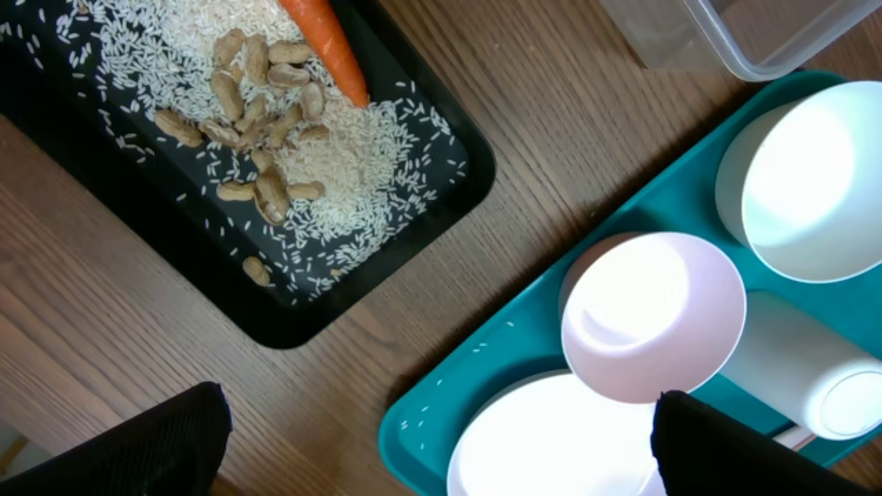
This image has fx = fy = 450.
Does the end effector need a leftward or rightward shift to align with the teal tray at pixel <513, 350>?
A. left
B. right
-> B.
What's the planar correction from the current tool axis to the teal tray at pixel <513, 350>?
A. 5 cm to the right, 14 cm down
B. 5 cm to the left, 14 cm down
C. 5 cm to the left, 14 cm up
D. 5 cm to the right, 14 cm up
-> A.
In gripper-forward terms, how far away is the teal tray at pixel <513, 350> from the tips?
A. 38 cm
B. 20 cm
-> B.
